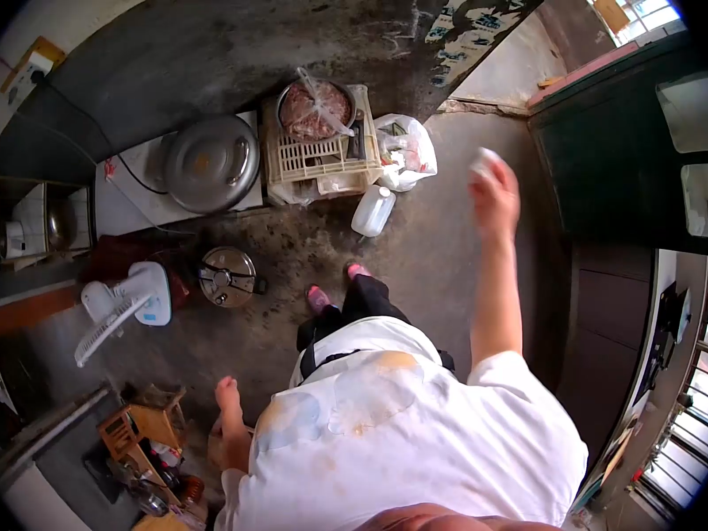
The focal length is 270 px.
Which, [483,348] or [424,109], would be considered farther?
[424,109]

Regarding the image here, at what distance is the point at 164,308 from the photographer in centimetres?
91.7

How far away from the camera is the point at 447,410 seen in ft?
0.707

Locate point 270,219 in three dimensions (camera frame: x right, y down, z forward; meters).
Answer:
(-0.394, -0.218, 1.233)

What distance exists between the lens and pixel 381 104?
0.923 metres

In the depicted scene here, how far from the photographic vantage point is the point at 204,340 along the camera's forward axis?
1251 mm

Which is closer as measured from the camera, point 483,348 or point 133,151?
point 483,348

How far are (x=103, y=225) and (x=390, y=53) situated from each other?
113.4cm

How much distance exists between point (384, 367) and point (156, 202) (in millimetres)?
902

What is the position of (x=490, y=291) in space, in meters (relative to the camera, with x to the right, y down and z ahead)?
(0.215, 0.041, 0.388)

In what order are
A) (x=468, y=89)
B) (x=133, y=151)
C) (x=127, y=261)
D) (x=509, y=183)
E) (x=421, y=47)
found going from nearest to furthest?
1. (x=509, y=183)
2. (x=421, y=47)
3. (x=133, y=151)
4. (x=127, y=261)
5. (x=468, y=89)

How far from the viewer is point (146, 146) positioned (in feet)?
2.153

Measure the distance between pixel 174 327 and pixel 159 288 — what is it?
1.733ft

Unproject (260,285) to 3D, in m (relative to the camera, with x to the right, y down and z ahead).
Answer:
(-0.389, 0.082, 1.085)

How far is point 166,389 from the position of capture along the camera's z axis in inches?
48.31

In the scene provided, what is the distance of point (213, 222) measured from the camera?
1.103 meters

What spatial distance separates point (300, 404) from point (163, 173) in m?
0.748

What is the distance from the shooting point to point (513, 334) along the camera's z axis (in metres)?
0.370

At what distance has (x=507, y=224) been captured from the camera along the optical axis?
375mm

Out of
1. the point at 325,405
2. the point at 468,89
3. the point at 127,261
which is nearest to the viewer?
the point at 325,405

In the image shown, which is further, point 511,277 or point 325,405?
point 511,277

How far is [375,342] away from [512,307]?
0.240 metres

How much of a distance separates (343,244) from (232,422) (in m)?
0.952
